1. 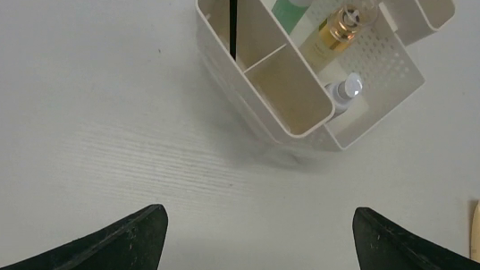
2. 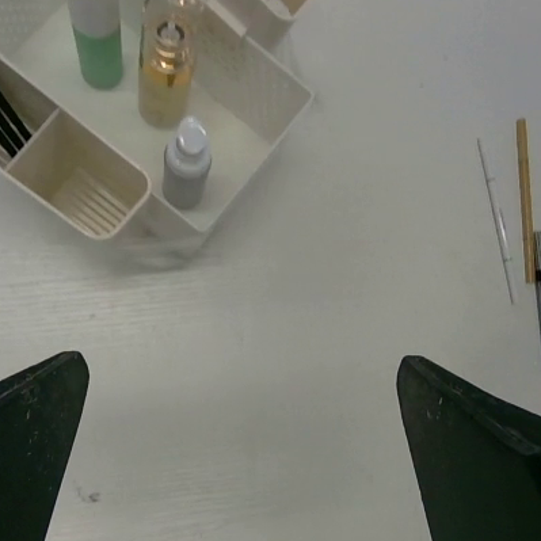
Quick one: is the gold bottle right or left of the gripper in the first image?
right
